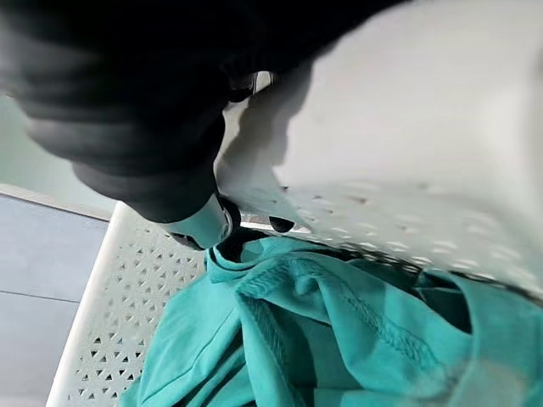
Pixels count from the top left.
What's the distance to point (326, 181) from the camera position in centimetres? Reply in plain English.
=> From the viewpoint of this photo, point (326, 181) is 6.4 cm away.
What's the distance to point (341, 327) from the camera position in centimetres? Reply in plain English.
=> From the viewpoint of this photo, point (341, 327) is 10.4 cm away.
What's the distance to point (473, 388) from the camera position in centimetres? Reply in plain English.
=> From the viewpoint of this photo, point (473, 388) is 9.1 cm away.
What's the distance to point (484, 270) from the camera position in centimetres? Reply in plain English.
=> From the viewpoint of this photo, point (484, 270) is 8.0 cm away.
